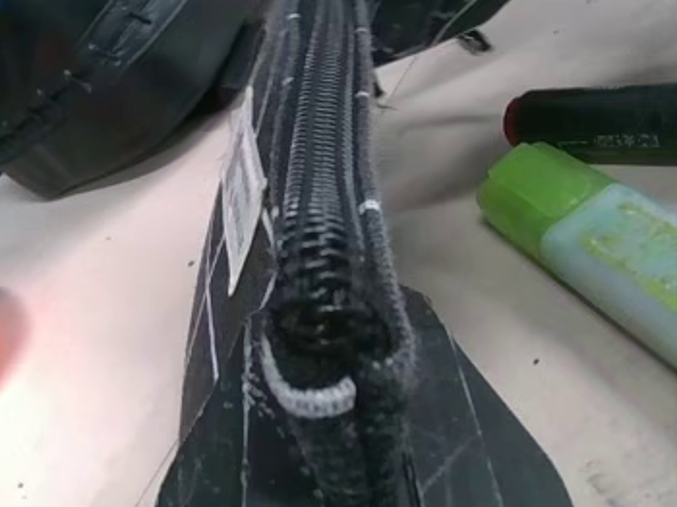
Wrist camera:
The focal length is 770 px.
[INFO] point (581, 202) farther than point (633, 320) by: 2.7 cm
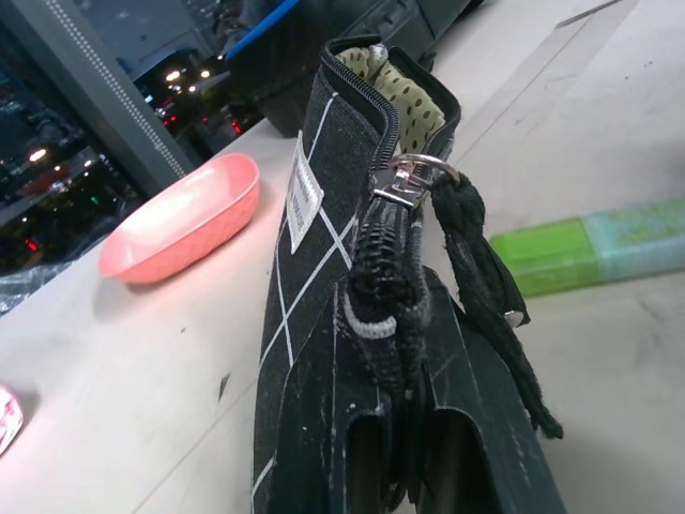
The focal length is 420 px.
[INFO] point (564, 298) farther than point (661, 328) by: 2.4 cm
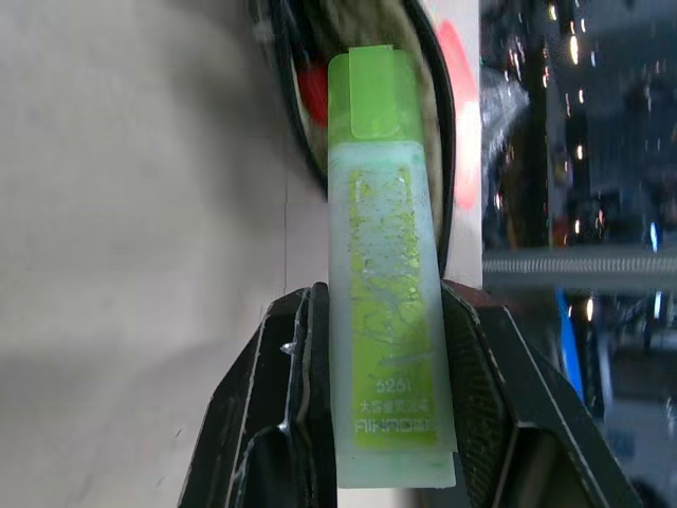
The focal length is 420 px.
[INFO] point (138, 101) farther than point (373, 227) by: 5.1 cm
